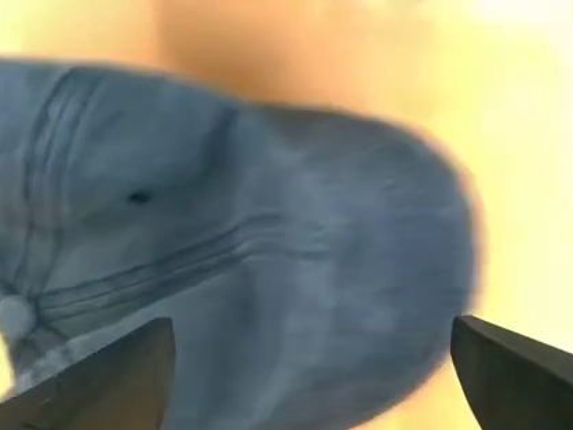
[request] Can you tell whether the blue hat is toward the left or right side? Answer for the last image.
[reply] Left
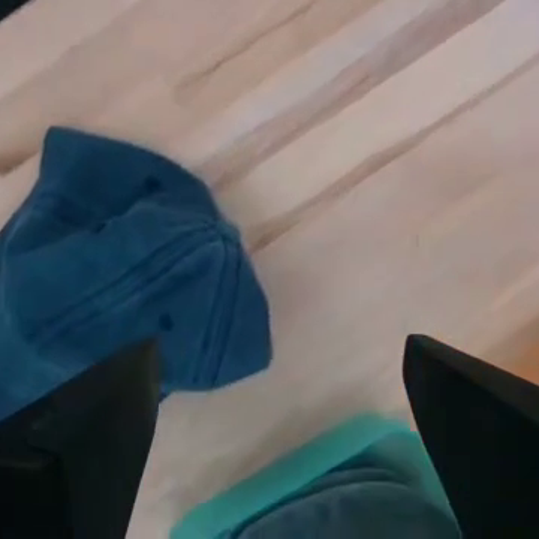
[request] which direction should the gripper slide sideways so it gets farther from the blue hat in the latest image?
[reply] Right
